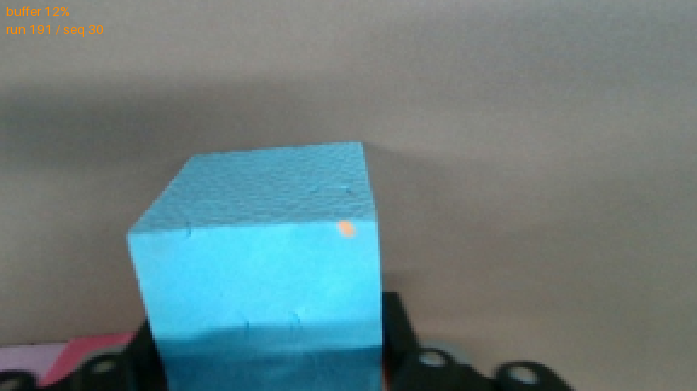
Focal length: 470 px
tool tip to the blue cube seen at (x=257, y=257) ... 6.4 centimeters.
